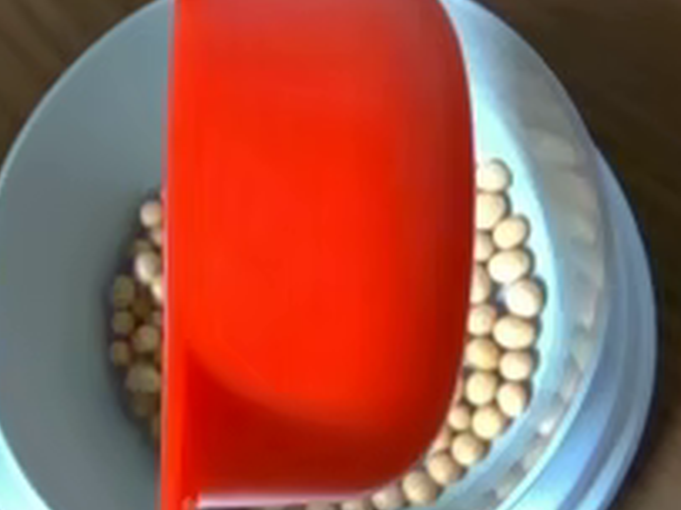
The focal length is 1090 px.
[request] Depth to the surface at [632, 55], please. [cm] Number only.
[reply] 27.4
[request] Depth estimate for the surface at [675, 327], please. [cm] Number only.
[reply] 25.6
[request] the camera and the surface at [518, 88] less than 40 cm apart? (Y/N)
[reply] Y.
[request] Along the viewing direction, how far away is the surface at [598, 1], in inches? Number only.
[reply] 11.0
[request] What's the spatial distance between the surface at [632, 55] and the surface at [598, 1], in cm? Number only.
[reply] 1.6
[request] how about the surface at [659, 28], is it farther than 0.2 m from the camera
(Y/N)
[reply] Y.
